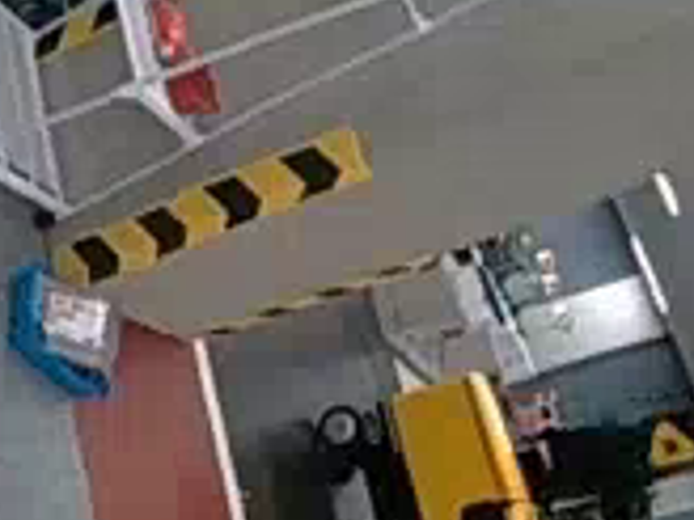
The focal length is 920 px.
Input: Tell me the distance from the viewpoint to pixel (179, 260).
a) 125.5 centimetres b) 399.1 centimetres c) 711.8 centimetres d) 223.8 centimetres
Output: d) 223.8 centimetres
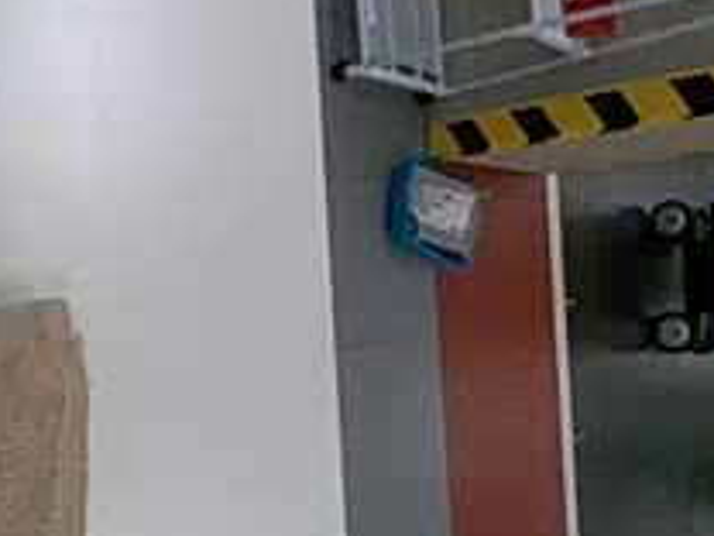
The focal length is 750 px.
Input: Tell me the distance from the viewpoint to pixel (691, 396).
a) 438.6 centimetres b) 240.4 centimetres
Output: a) 438.6 centimetres
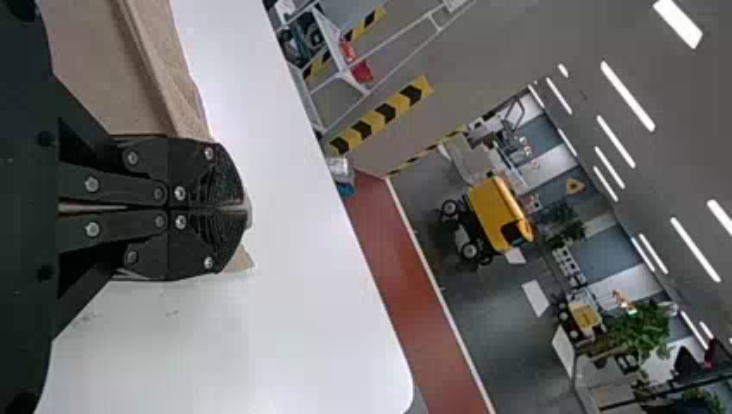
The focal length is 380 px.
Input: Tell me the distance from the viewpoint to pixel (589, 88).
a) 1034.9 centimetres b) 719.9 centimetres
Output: b) 719.9 centimetres
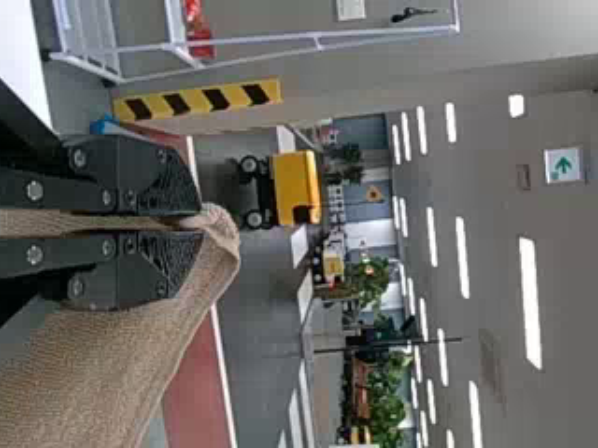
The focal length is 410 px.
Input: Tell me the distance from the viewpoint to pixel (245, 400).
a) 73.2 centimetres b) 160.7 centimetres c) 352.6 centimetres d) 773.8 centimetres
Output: c) 352.6 centimetres
